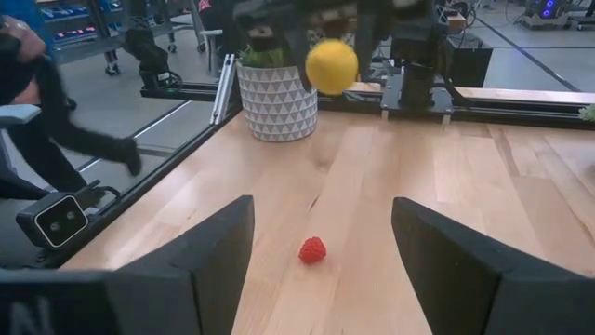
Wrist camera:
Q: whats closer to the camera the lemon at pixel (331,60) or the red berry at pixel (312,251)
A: Should be the lemon.
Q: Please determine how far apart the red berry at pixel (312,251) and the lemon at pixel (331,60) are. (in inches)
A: About 7.0 inches, straight-line.
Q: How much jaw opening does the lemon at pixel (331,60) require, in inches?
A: That'd be about 1.6 inches.
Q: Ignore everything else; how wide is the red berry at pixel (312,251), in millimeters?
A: 27 millimeters wide.
